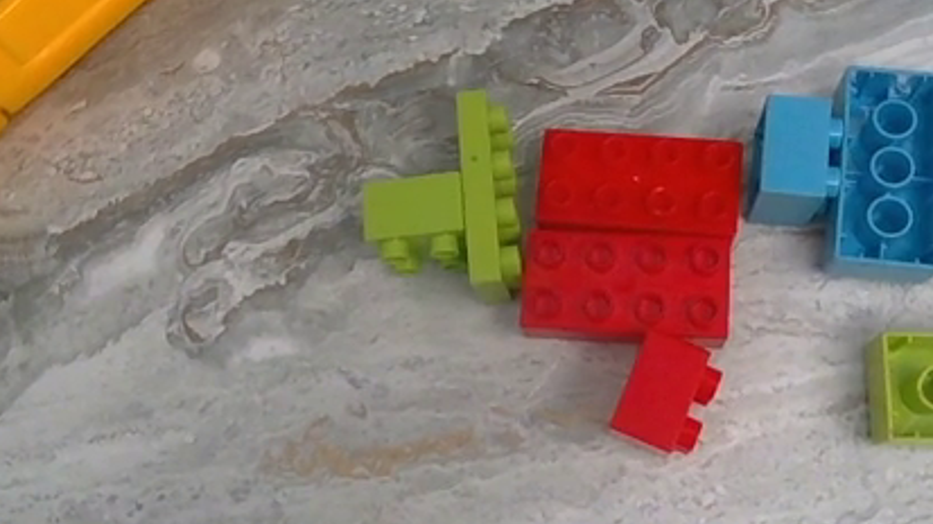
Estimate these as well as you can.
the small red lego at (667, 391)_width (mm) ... 22
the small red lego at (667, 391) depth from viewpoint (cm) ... 25.3
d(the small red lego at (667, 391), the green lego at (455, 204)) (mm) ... 86
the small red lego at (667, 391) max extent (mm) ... 32
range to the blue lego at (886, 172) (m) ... 0.277
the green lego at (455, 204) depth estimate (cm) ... 27.4
